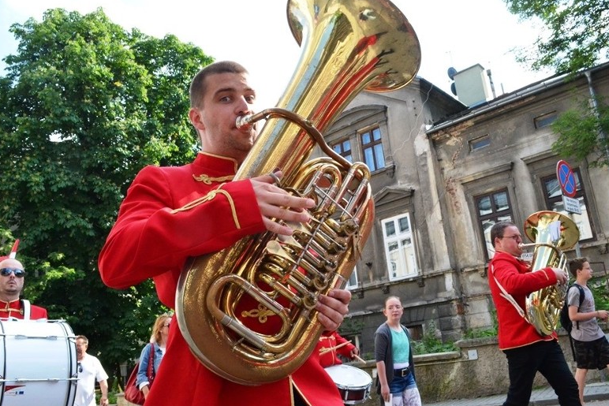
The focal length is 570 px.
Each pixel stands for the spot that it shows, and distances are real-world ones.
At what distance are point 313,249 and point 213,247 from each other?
0.39m

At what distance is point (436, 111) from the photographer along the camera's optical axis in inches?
856

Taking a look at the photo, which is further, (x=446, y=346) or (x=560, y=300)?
(x=446, y=346)

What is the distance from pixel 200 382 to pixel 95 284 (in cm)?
1747

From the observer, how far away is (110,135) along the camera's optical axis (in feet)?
59.9

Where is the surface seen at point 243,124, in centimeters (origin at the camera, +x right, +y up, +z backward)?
(-24, 30, -219)

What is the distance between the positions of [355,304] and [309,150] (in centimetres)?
1979

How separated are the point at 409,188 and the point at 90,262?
11.2 metres

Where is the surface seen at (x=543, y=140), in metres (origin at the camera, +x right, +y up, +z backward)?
(7.65, 2.00, -18.03)

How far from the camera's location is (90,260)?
59.8 feet

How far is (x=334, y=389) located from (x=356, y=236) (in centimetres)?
60

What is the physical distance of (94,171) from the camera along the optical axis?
1870 centimetres

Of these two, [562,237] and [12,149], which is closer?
[562,237]

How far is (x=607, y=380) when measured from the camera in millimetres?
10151

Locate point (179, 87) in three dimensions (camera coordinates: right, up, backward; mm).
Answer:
(-4667, 4301, -21198)

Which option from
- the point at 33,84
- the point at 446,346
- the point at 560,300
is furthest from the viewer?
the point at 33,84

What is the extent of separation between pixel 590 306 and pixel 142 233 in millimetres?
7725

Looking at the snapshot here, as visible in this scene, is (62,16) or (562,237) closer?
(562,237)

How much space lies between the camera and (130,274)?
180 cm

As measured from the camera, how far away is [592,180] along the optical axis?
55.5 feet

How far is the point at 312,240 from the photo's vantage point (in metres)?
2.01

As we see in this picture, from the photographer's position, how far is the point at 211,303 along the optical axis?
179 cm

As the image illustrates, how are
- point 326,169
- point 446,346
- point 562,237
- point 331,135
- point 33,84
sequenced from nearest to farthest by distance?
1. point 326,169
2. point 562,237
3. point 446,346
4. point 33,84
5. point 331,135
